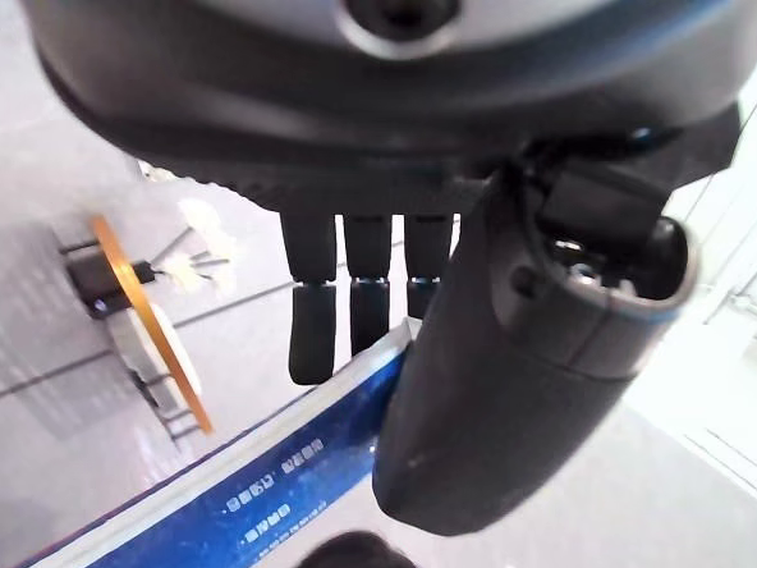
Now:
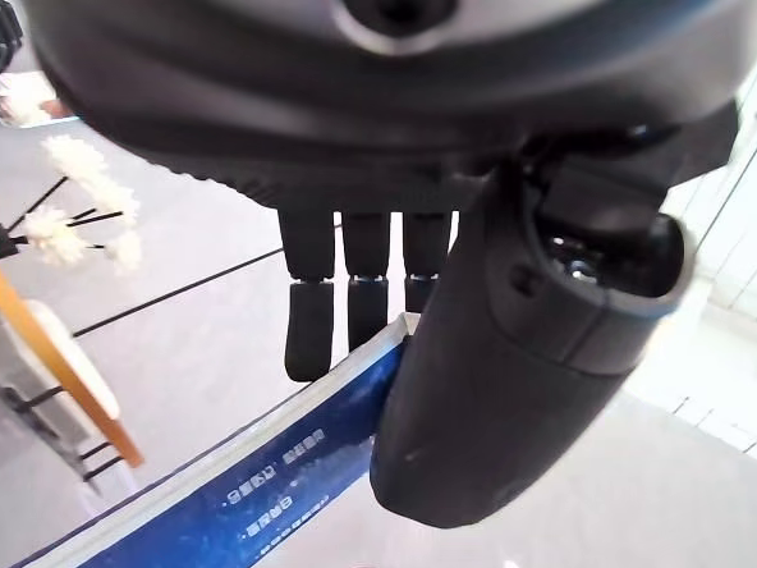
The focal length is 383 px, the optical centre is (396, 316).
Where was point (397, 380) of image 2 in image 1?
on the gripper
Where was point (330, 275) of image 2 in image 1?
on the gripper
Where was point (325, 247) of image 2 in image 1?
on the gripper
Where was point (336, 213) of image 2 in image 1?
on the gripper
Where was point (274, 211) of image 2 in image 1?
on the gripper
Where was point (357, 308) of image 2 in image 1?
on the gripper
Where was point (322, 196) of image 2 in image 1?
on the gripper
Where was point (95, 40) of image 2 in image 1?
on the gripper
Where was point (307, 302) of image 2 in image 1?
on the gripper
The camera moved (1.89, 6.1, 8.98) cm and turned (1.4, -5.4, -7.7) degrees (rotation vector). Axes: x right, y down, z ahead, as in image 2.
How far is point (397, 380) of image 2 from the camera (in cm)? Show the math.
In image 1: it moves with the camera, so can't triangulate
Depth by eye ≈ 8.2 cm
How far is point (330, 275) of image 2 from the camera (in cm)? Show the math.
In image 1: it moves with the camera, so can't triangulate
Depth by eye ≈ 5.9 cm
